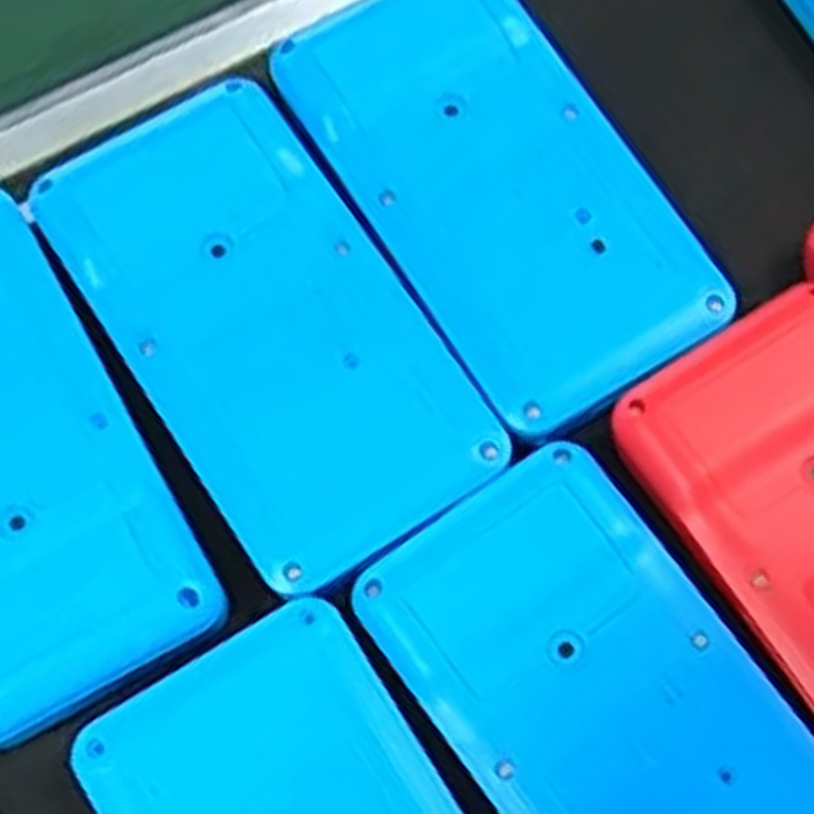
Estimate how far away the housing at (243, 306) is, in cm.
28.9
